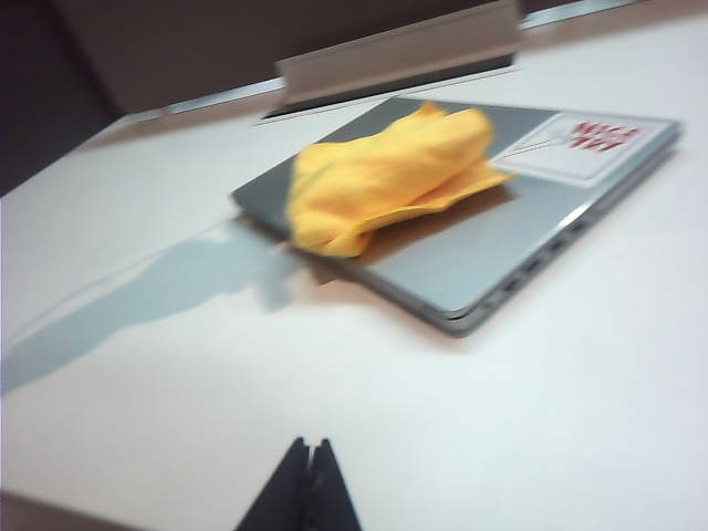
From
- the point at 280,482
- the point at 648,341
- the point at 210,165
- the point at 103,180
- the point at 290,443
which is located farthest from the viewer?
the point at 103,180

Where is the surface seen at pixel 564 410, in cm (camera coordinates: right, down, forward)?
(9.1, 6.6, 22.6)

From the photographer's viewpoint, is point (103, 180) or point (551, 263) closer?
point (551, 263)

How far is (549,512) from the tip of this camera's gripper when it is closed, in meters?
0.141

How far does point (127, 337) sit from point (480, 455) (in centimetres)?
29.2

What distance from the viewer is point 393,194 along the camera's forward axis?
338mm

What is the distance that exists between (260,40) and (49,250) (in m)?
0.453

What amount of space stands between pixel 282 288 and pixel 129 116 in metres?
0.932

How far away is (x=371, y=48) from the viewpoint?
0.729m

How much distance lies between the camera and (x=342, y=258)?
35.1 centimetres

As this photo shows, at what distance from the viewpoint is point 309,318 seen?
1.113 feet

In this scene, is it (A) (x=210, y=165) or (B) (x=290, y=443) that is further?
(A) (x=210, y=165)

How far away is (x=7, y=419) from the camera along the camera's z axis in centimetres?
36.0

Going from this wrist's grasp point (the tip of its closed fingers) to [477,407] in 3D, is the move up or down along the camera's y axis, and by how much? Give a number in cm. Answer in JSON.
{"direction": "down", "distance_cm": 3.2}

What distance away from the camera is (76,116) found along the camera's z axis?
1046 millimetres

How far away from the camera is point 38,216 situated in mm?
739

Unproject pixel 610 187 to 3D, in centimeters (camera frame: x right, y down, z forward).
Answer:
(15.5, -4.7, 31.3)

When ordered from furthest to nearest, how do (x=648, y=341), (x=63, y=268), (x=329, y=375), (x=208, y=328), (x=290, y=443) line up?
(x=63, y=268)
(x=208, y=328)
(x=329, y=375)
(x=290, y=443)
(x=648, y=341)

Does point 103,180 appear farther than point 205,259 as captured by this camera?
Yes

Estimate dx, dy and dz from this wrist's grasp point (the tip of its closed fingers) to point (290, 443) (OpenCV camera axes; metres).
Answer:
(-0.027, 0.056, 0.166)

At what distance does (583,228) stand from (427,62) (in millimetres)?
480

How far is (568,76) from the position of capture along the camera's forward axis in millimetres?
515

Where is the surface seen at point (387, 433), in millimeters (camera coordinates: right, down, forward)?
(13, 83, 247)

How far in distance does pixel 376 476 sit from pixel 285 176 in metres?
0.335

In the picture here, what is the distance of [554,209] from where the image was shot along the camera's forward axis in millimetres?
313

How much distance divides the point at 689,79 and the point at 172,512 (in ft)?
1.643

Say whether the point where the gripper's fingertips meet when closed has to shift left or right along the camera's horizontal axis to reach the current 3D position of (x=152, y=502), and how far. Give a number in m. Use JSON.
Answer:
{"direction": "left", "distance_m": 0.098}
